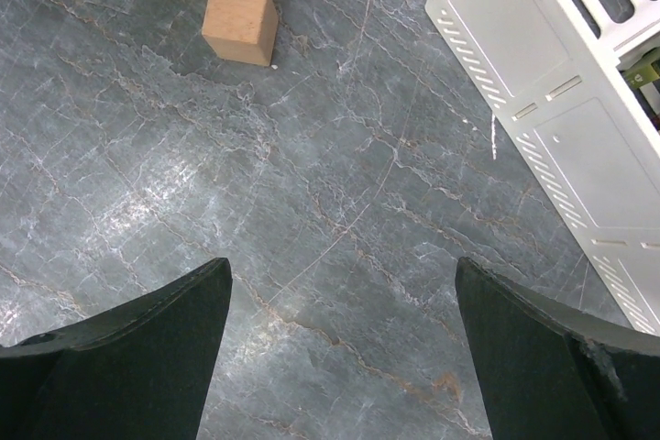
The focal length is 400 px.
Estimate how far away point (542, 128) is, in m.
0.197
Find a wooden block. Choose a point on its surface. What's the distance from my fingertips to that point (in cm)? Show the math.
Where the fingertips would meet: pixel (343, 265), depth ≈ 15.0 cm
Wooden block: pixel (239, 20), depth ≈ 19.9 cm
Ahead = object depth − fingertip depth = 19.9 − 15.0 = 4.9 cm
Right of the fingertips ≈ -5.3 cm
Down from the fingertips ≈ -11.8 cm
Distance = √(ahead² + right² + down²) = √(4.9² + (-5.3)² + (-11.8)²) = 13.8 cm
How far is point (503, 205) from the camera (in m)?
0.230
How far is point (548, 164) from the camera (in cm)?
21.0
